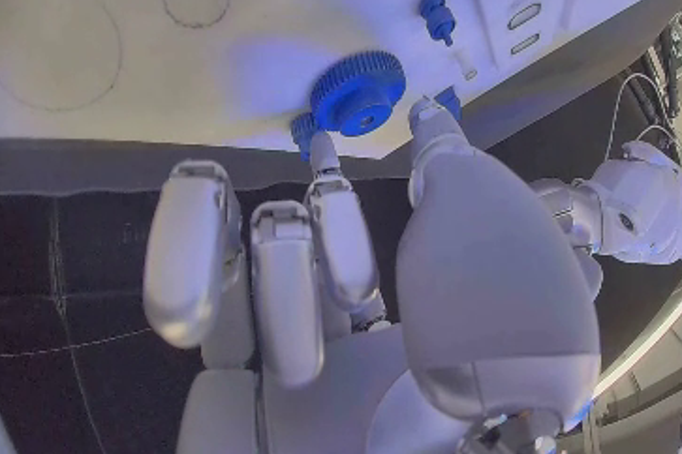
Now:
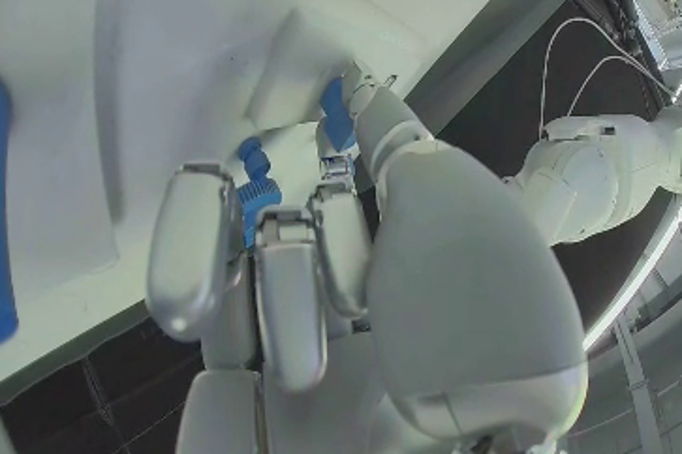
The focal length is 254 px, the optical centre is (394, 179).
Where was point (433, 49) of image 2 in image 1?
[556, 38]
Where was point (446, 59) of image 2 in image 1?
[549, 60]
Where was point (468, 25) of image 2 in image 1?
[579, 36]
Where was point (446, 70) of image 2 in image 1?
[540, 74]
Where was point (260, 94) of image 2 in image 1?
out of view
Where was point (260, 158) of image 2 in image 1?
[451, 13]
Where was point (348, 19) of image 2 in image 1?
out of view
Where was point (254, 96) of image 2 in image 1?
out of view
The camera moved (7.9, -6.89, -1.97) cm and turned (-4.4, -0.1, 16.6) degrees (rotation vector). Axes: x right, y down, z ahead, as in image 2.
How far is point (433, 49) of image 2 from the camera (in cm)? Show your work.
Same point in image 1: (556, 38)
Lens distortion: too large to triangulate
Estimated depth ≈ 20.1 cm
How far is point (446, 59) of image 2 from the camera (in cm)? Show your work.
Same point in image 1: (549, 60)
Lens distortion: too large to triangulate
Estimated depth ≈ 24.7 cm
